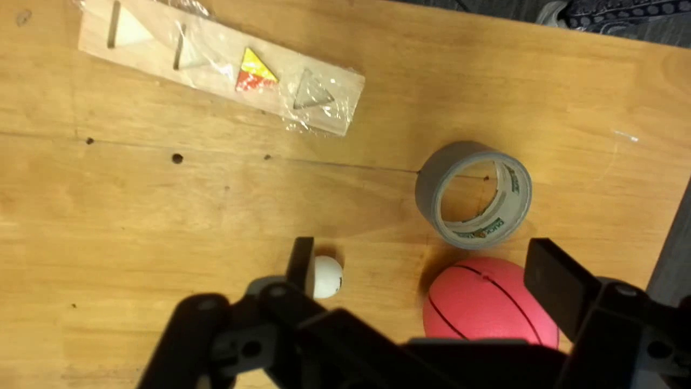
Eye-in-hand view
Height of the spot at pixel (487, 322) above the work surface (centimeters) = 10.3
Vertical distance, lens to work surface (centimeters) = 35.9
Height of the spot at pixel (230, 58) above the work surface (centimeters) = 1.7
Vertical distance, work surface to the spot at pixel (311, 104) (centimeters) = 1.6
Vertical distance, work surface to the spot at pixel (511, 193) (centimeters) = 2.6
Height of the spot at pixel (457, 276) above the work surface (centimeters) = 5.7
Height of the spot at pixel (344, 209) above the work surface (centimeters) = 0.0
